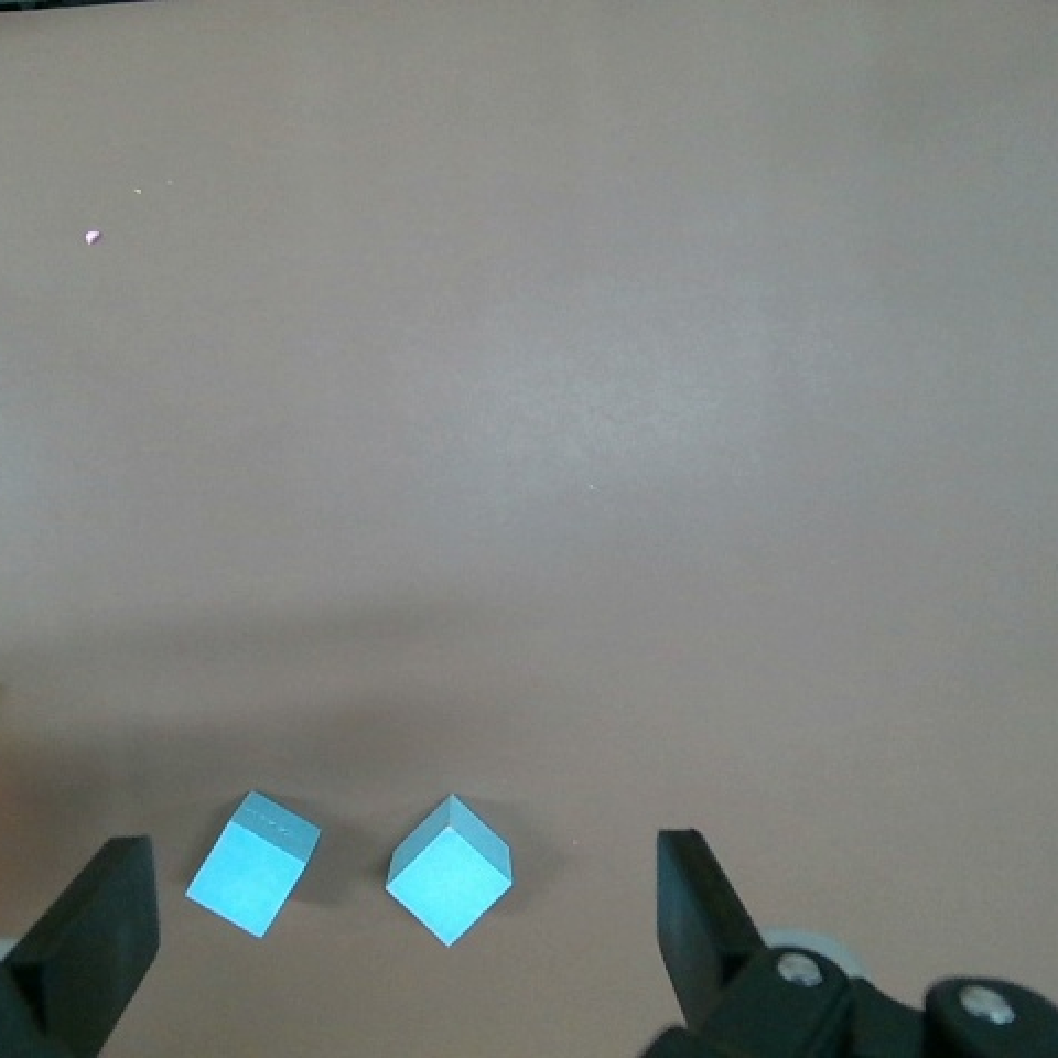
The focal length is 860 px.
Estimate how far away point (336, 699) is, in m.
0.61
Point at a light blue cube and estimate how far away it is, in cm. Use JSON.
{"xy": [256, 860], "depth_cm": 56.1}
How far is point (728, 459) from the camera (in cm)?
60.3
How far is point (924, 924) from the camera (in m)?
0.62
